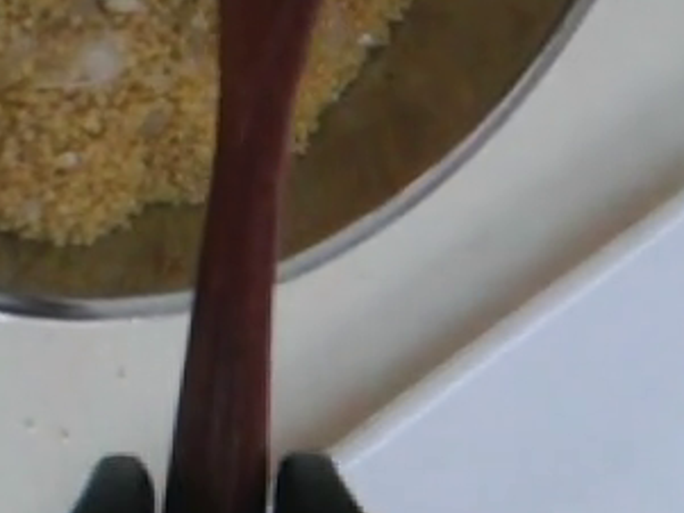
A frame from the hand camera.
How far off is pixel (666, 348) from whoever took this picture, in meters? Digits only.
0.360
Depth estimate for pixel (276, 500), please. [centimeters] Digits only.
10.5
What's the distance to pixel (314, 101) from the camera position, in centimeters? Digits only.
16.1
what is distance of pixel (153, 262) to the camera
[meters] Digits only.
0.141
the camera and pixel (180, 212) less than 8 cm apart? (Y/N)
N
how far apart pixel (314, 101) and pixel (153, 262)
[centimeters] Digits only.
3.7
